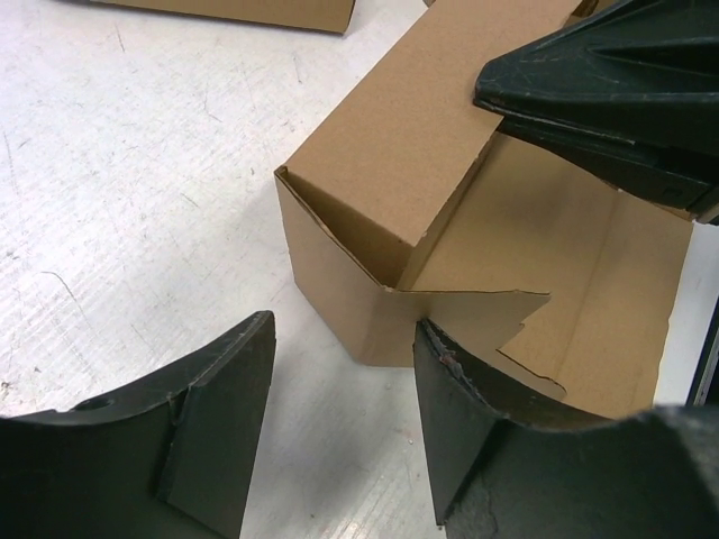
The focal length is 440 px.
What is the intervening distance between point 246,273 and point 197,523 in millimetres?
140

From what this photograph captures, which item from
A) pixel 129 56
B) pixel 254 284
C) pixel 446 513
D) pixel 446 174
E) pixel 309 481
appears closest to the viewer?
pixel 446 513

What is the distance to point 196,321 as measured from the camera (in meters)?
0.201

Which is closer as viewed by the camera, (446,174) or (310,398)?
(446,174)

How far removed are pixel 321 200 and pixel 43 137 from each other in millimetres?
170

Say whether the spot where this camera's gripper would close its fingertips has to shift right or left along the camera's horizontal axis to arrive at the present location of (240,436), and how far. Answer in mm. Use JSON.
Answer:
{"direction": "left", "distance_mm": 25}

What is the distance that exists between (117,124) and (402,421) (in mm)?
208

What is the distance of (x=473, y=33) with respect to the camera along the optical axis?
0.517ft

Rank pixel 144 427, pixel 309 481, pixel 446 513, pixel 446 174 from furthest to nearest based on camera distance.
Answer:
pixel 309 481 > pixel 446 174 > pixel 446 513 > pixel 144 427

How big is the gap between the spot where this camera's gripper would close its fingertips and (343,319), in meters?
0.026

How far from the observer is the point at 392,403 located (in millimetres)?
208

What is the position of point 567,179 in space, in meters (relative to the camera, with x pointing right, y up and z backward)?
(0.123, 0.056, -0.256)

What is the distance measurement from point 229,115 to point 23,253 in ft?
0.399

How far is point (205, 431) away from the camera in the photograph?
88mm

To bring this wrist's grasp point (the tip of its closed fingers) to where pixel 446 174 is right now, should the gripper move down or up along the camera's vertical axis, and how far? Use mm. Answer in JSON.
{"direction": "up", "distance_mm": 48}

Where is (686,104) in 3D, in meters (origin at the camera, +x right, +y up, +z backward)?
(0.088, 0.045, -0.116)

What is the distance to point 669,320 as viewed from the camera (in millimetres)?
263

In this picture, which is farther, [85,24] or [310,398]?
[85,24]

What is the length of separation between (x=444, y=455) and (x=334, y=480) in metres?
0.108

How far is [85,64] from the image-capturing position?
0.235m

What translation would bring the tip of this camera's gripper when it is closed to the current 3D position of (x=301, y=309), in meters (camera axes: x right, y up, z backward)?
(-0.022, 0.000, -0.064)

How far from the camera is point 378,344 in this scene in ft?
0.561

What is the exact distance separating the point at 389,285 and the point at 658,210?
222 mm

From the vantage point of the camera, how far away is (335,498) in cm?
18.8

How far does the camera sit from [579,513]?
0.046m

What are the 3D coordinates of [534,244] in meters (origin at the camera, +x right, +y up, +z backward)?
(0.096, 0.017, -0.240)

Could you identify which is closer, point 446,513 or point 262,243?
point 446,513
